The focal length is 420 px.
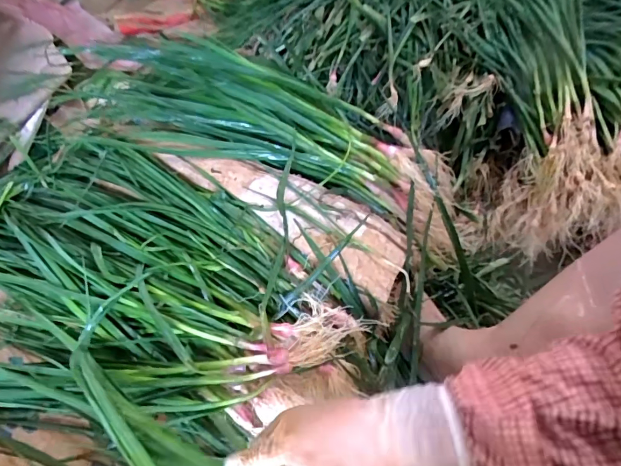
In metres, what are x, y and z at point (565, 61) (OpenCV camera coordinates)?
(0.407, -0.276, 0.717)

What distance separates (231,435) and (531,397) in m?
0.337

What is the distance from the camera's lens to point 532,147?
69.1 cm

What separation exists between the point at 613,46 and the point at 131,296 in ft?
2.598

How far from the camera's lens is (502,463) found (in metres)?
0.289

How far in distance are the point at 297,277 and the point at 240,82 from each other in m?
0.329

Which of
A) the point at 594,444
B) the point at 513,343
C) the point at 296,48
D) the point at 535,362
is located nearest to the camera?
the point at 594,444

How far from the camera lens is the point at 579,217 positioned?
63.7 cm

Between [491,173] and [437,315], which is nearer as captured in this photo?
[437,315]

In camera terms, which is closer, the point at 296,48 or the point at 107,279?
the point at 107,279

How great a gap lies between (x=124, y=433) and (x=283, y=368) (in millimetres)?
177

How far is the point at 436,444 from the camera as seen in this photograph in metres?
0.312

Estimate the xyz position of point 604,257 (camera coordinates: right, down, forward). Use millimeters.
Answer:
(303, 25, 465)

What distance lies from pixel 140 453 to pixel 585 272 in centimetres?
48.5

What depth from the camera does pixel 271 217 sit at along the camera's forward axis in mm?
560

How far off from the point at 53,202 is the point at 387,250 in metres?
0.555

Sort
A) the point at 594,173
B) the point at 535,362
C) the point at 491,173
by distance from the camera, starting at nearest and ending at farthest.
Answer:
1. the point at 535,362
2. the point at 594,173
3. the point at 491,173

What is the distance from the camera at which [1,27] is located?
80.2cm

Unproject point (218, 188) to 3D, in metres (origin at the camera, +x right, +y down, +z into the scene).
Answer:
(-0.129, -0.062, 0.585)

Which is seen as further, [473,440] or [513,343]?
[513,343]

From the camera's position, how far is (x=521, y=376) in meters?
0.309

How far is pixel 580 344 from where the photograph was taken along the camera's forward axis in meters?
0.314

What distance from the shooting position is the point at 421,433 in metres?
0.314
